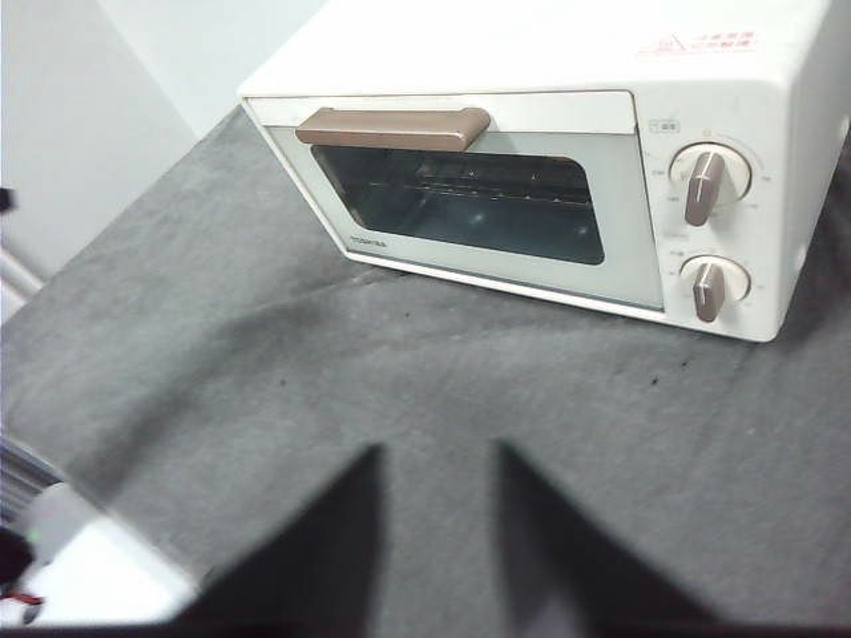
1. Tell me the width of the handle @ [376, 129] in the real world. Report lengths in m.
0.024 meters
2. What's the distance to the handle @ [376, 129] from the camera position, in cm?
36.0 centimeters
